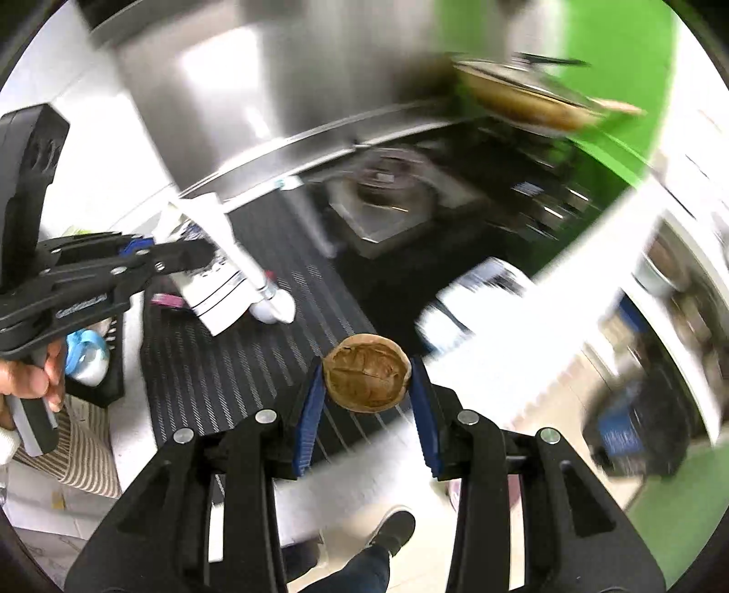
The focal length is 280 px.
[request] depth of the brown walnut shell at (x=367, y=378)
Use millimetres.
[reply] approximately 118mm
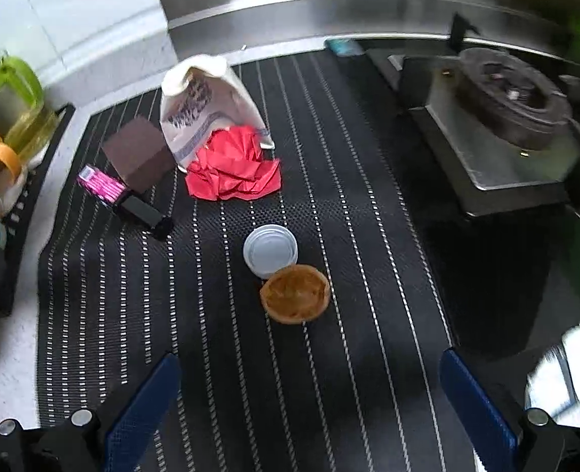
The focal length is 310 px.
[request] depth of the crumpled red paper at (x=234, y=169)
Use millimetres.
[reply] approximately 187mm
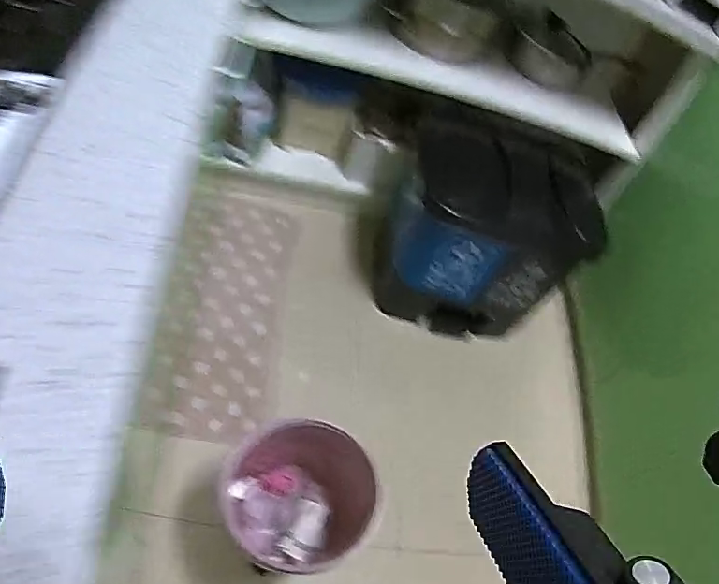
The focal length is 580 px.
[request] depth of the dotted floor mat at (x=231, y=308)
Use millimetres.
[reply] approximately 1159mm
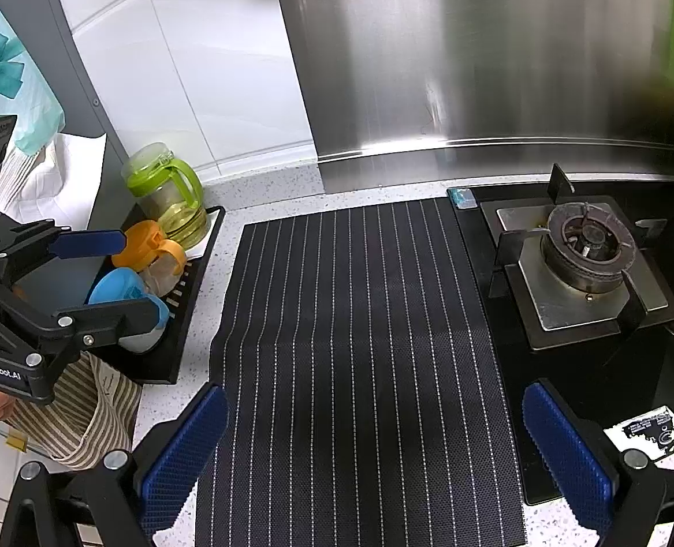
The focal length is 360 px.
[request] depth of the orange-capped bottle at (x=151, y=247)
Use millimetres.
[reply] approximately 411mm
